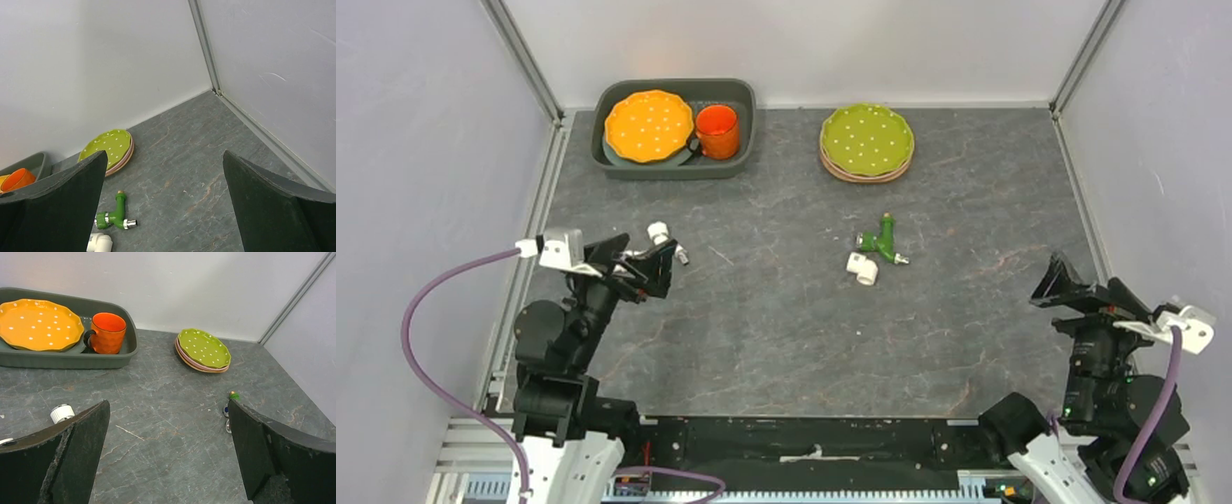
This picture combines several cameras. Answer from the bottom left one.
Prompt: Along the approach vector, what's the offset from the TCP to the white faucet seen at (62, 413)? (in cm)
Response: Around 10.9 cm to go.

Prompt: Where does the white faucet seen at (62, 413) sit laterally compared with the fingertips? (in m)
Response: Should be 0.197 m left.

